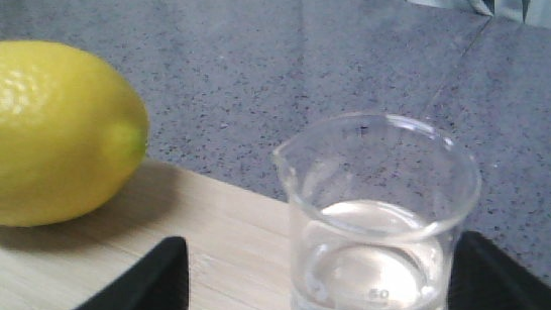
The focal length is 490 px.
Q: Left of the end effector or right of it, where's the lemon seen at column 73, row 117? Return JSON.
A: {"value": "left"}
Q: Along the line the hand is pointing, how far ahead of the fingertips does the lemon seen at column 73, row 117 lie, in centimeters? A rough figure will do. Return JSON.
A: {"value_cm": 5}
